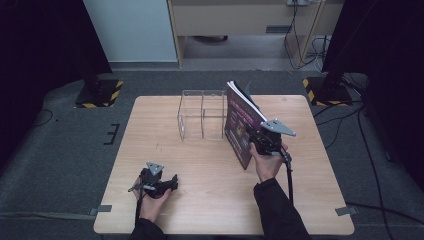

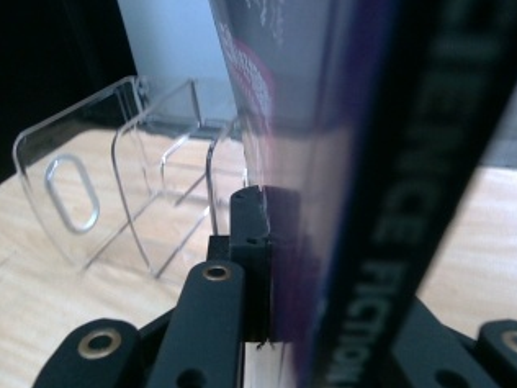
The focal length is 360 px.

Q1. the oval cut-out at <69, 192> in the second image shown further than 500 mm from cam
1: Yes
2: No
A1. 2

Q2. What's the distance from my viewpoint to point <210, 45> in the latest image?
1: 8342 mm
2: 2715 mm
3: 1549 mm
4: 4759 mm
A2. 3

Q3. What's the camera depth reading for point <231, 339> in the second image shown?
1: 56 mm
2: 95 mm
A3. 1

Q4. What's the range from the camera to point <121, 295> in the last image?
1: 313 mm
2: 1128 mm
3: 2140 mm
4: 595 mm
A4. 1

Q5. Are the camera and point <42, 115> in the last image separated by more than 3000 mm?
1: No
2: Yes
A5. 1

